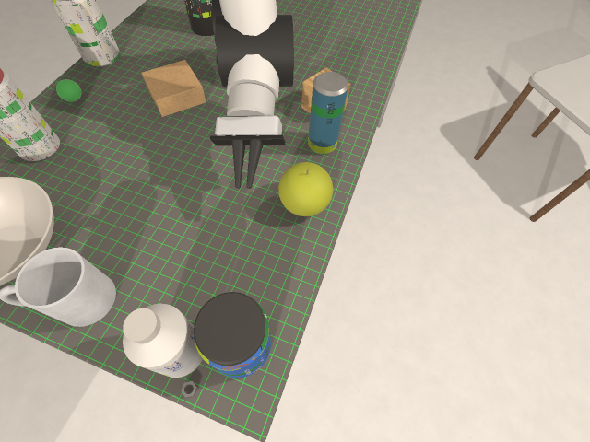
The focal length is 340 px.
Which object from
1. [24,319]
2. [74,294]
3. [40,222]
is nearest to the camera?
[74,294]

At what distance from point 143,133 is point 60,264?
28.6 cm

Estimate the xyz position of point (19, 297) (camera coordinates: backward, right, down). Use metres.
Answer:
(-0.375, -0.305, 0.085)

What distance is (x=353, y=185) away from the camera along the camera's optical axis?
1.882 ft

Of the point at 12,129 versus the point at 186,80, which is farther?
the point at 186,80

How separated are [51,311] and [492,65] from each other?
2.441 metres

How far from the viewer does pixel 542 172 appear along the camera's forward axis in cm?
163.3

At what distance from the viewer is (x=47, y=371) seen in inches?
44.68

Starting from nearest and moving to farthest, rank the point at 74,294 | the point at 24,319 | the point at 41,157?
the point at 74,294 < the point at 24,319 < the point at 41,157

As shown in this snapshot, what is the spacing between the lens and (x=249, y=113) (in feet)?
1.529

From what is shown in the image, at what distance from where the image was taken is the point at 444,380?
115.8 centimetres

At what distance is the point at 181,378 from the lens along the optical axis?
1.372 ft

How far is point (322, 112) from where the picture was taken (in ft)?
1.715

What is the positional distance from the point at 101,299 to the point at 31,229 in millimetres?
188

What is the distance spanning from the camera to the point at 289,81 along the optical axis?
50.1 centimetres

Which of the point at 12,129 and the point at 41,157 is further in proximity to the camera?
the point at 41,157

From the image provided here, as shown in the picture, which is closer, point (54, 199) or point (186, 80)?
point (54, 199)

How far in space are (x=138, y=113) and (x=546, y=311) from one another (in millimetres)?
1512

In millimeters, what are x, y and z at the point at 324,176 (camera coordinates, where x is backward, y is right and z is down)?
(-494, 44, -65)

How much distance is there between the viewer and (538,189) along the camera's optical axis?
62.29 inches

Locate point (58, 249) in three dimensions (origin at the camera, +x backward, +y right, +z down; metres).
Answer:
(-0.406, -0.283, 0.034)

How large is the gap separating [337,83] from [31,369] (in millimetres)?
1338

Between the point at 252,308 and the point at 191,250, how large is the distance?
0.188m
